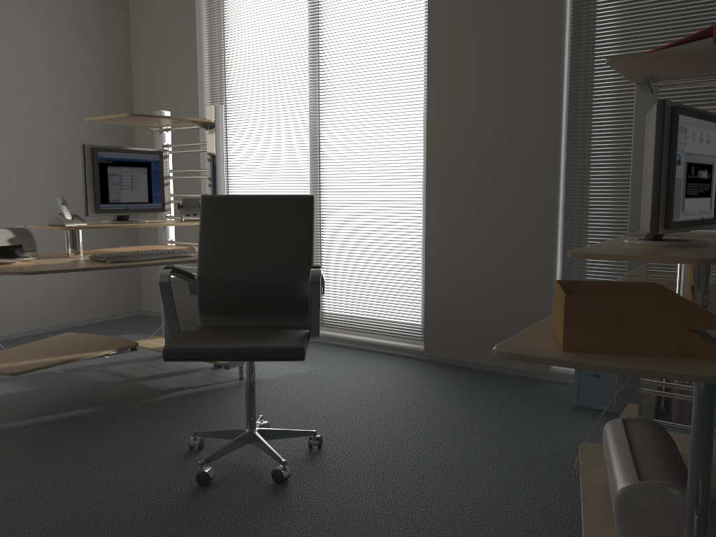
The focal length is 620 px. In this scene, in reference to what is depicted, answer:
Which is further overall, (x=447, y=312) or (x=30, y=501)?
(x=447, y=312)

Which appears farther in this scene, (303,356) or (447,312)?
(447,312)

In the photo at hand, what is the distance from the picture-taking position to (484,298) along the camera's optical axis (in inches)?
145

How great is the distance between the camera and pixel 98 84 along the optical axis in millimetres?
5002

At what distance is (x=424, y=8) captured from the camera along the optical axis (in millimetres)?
3890

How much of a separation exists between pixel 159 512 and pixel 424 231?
2415mm

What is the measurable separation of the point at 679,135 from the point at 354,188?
8.53ft

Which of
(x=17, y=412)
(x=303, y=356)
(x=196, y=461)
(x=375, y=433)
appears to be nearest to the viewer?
(x=303, y=356)

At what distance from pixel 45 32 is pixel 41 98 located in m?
0.49

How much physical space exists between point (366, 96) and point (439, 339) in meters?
1.64

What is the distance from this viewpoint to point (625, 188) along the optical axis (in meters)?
3.26

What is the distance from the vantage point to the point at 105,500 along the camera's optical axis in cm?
214

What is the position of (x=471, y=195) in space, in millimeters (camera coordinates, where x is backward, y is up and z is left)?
(-3664, 432, -671)

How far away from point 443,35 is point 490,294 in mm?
1556

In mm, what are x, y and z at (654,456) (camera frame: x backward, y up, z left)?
(-1462, -443, -698)

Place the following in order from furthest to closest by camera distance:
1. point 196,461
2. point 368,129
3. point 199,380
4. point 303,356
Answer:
point 368,129 > point 199,380 > point 196,461 > point 303,356

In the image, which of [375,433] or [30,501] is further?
[375,433]

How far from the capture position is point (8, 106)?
4429 mm

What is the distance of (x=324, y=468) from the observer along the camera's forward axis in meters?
2.39

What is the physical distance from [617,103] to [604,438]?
2156mm

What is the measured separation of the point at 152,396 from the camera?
3235mm

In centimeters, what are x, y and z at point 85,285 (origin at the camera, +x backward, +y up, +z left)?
(-502, -14, 221)

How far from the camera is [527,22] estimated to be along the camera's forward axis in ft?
11.1
